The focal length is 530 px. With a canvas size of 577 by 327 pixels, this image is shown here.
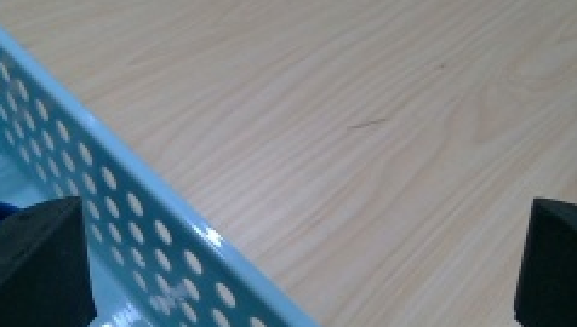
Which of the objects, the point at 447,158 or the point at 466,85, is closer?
the point at 447,158

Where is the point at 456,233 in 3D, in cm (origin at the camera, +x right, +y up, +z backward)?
(8.8, -3.7, -27.8)

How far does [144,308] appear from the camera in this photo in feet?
0.712

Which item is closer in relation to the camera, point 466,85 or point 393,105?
point 393,105

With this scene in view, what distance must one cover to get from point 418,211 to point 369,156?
0.045 metres

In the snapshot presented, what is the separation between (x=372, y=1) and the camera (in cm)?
43.4

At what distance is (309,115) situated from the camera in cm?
32.6

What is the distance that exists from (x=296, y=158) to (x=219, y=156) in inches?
1.71

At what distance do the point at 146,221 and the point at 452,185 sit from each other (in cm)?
18.9

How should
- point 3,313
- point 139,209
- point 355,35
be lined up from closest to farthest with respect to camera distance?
point 3,313, point 139,209, point 355,35

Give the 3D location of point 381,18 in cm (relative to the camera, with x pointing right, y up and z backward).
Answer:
(7.1, 11.1, -41.8)

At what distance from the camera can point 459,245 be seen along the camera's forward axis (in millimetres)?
272

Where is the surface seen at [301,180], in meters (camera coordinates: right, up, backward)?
(0.007, -0.010, -0.288)

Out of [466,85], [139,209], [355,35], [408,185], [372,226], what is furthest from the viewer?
[355,35]

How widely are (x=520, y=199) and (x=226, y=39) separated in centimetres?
21.4

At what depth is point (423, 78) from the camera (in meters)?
0.370

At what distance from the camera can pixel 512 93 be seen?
0.373m

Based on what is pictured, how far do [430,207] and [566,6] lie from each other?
292 mm

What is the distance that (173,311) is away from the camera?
0.637ft

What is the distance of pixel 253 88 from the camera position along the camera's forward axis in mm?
337

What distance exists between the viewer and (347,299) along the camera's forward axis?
9.46 inches

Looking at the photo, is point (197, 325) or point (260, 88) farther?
point (260, 88)
